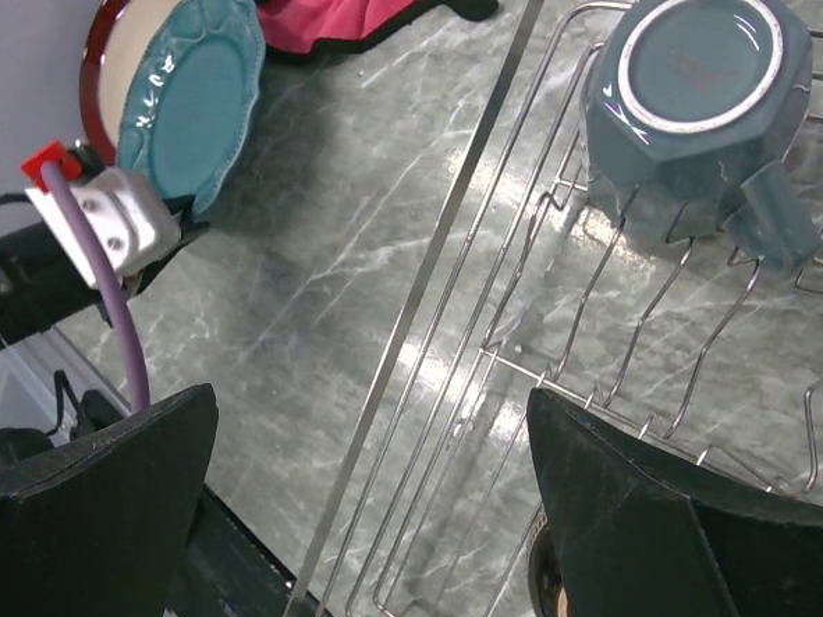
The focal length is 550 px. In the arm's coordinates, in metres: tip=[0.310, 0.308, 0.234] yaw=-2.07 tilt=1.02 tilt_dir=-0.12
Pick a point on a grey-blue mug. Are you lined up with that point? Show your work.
Grey-blue mug: at (695, 87)
Going straight down, the gripper lands at: (569, 374)
Offset right in the image: about 0.077 m
Offset up in the image: about 0.100 m
Image right, in the arm's axes = (cos(yaw), sin(yaw)) = (cos(-2.07), sin(-2.07)) = (-0.479, -0.878)
Image up, in the arm's axes = (-sin(yaw), cos(yaw)) = (0.878, -0.479)
Move = offset right * image right + offset up * image up = 0.077 * (-0.479, -0.878) + 0.100 * (0.878, -0.479) = (0.051, -0.116) m
New position = tip + move = (0.310, 0.308) + (0.051, -0.116) = (0.361, 0.192) m
Distance to move = sqrt(0.051^2 + (-0.116)^2) = 0.127 m
Lined up (within 0.02 m)? 0.127 >= 0.02, so no
